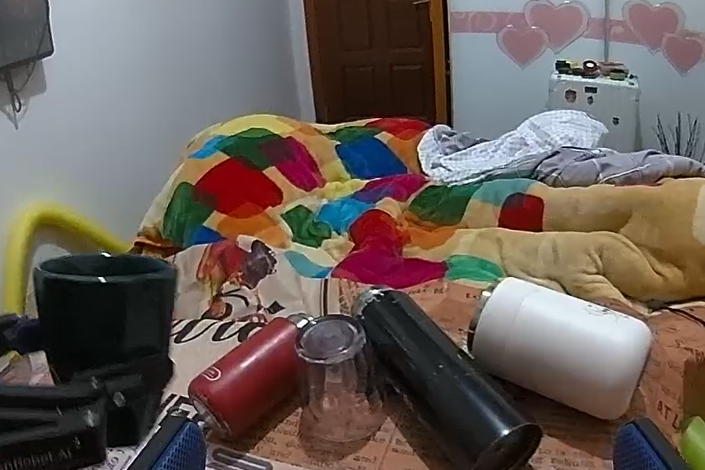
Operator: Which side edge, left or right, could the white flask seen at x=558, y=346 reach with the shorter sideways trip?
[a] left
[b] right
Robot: b
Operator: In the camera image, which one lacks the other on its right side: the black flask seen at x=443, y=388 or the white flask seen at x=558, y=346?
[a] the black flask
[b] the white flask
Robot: b
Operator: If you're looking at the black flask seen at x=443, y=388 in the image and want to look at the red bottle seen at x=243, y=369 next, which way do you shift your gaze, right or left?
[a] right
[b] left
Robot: b
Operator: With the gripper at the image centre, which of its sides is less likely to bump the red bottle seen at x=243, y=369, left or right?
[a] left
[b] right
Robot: b
